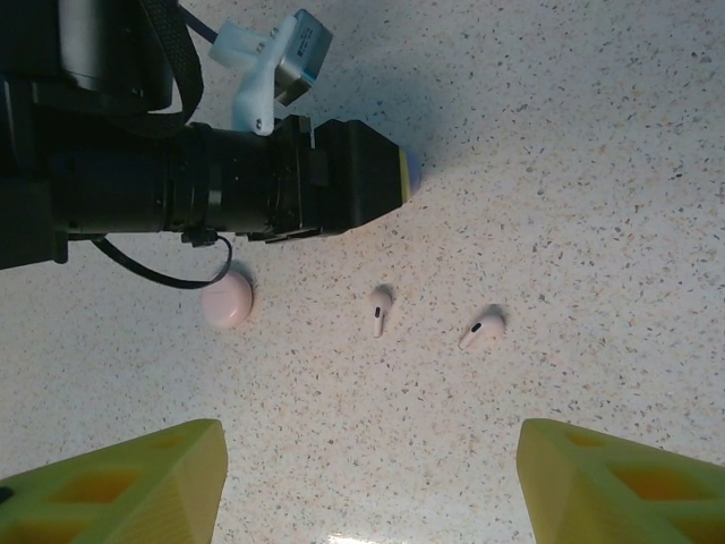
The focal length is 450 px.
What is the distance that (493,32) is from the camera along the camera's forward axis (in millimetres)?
313

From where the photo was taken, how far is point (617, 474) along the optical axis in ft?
0.225

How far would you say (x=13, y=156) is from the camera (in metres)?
0.164

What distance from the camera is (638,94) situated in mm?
267

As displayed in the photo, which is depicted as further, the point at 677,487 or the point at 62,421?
the point at 62,421

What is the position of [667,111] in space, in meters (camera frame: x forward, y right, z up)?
(0.259, 0.179, 0.097)

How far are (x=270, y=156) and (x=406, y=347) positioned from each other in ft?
0.520

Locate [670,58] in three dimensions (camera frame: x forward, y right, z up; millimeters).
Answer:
(262, 183, 130)

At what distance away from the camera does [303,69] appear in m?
0.248

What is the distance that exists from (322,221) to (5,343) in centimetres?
53.2

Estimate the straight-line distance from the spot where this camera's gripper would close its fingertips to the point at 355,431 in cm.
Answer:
24.0

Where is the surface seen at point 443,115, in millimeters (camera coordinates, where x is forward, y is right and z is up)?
(322, 58, 118)

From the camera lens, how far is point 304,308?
35.3 cm

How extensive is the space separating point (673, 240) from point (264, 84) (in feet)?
0.803

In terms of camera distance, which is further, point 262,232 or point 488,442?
point 488,442

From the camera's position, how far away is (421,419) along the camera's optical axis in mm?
300

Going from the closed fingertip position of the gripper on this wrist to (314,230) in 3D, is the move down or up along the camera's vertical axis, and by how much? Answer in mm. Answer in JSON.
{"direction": "up", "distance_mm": 59}

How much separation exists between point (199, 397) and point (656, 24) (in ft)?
1.418

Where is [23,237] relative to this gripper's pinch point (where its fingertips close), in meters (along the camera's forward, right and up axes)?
(0.076, -0.133, 0.050)

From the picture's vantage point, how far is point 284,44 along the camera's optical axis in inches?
9.43

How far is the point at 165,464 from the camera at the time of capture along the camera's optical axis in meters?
0.071

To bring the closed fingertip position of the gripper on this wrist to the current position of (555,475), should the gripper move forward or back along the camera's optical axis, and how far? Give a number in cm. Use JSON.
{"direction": "back", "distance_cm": 1.7}

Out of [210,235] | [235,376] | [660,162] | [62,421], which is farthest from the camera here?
[62,421]

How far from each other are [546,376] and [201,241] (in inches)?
8.48

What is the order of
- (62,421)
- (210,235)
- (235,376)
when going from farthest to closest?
(62,421)
(235,376)
(210,235)

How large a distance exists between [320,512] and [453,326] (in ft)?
0.556

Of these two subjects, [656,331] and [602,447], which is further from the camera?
[656,331]
